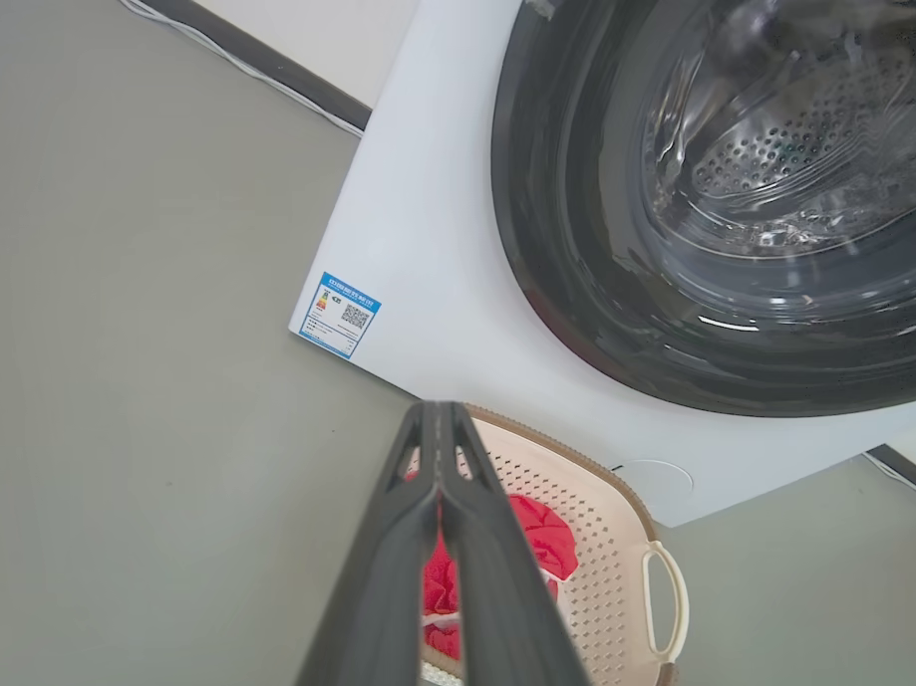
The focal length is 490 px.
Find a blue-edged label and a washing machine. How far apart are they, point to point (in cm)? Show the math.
Blue-edged label: pixel (342, 310), depth ≈ 53.5 cm
Washing machine: pixel (706, 235), depth ≈ 41.0 cm
Offset in the image plane ≈ 34.1 cm
Depth offset = 53.5 − 41.0 = 12.5 cm
Distance = √(offset in the image plane² + depth offset²) = √(34.1² + 12.5²) = 36.3 cm
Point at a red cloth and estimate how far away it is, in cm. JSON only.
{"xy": [550, 536], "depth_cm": 46.9}
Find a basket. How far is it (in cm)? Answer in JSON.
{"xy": [546, 471], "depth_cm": 50.8}
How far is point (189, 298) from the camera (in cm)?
55.2
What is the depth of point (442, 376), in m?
0.568
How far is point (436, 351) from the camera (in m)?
0.542
